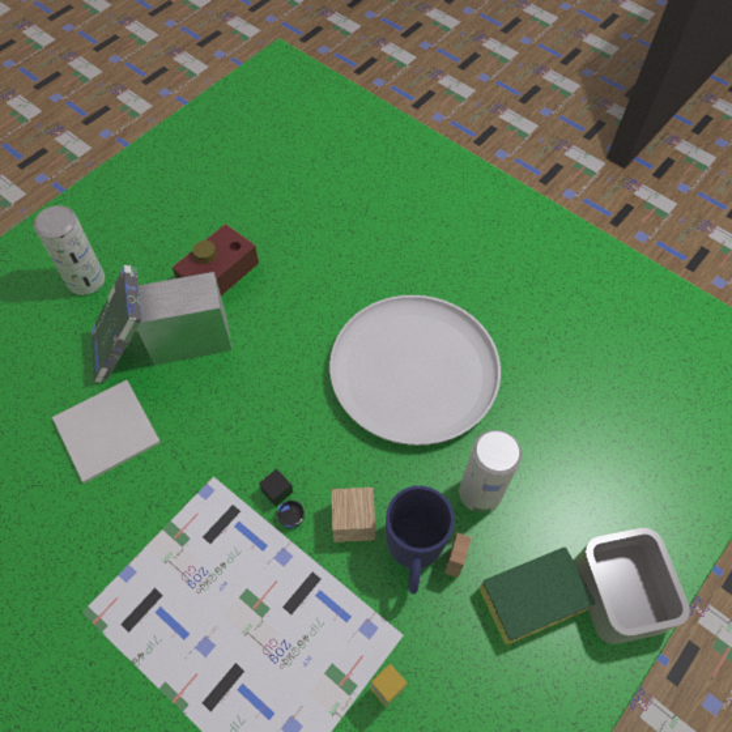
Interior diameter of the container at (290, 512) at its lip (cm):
3.0
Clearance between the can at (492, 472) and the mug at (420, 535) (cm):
3.9
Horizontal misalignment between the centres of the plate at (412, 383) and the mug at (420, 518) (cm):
22.8
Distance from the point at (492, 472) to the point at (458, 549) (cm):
10.2
